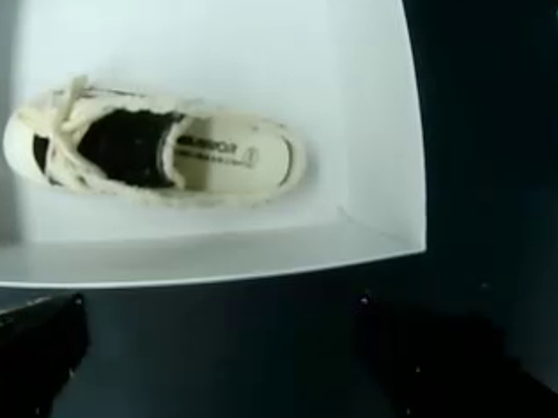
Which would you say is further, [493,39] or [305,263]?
[493,39]

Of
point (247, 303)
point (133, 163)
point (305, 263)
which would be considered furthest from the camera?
point (247, 303)

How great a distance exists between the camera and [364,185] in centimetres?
31.5

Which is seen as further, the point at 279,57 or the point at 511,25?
the point at 511,25

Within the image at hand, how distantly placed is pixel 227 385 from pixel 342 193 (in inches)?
9.03

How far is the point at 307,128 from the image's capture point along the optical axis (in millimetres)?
344

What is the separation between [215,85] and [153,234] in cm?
14.9

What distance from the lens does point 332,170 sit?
1.160 feet

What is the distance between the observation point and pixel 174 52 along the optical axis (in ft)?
1.027

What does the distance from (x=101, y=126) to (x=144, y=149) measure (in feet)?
0.131

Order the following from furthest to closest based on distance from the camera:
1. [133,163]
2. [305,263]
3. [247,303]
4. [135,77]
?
[247,303] → [135,77] → [133,163] → [305,263]

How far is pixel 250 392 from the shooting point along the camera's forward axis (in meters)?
0.370

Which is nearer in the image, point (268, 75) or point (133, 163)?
point (133, 163)

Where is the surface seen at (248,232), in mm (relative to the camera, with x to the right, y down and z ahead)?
(-27, 22, 339)

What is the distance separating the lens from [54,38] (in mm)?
288

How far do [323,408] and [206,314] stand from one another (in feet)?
0.596

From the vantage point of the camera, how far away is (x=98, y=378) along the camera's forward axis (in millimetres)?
340

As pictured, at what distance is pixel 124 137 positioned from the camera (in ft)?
0.880

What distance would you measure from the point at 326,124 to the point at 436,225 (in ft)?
0.538

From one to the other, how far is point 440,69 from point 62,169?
382mm

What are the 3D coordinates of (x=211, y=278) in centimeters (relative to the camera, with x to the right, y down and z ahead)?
(-3.7, 4.0, 20.8)

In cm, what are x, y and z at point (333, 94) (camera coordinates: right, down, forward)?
(5.5, -10.7, 34.5)

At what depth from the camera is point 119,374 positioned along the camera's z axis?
13.53 inches
